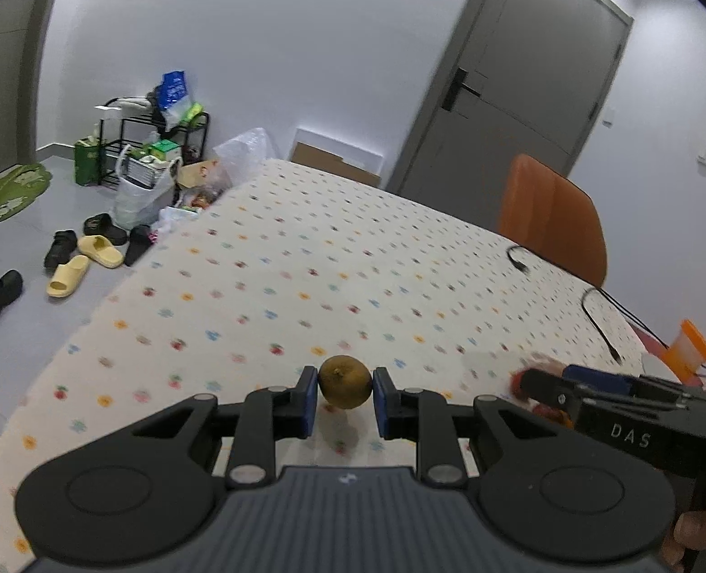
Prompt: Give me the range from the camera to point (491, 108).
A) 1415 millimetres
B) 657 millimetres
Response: A) 1415 millimetres

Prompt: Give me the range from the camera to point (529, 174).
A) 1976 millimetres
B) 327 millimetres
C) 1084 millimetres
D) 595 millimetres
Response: D) 595 millimetres

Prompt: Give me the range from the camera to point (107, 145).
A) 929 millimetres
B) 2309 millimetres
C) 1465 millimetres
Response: C) 1465 millimetres

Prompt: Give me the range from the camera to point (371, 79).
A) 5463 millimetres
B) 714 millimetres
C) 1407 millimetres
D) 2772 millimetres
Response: C) 1407 millimetres

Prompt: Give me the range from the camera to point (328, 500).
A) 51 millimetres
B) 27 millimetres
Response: A) 51 millimetres

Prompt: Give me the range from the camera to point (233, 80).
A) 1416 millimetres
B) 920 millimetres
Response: A) 1416 millimetres

